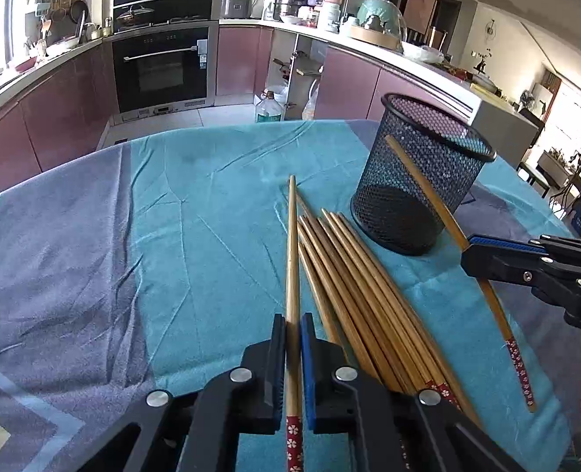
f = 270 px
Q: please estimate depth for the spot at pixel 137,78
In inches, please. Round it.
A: 60 inches
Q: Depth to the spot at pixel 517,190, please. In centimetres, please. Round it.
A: 31 centimetres
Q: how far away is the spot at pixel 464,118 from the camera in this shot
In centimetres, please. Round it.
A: 54 centimetres
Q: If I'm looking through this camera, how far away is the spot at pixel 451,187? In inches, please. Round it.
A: 5 inches
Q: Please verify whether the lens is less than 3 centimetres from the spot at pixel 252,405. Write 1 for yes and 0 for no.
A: 0
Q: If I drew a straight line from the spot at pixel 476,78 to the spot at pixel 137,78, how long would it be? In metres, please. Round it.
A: 2.66 metres
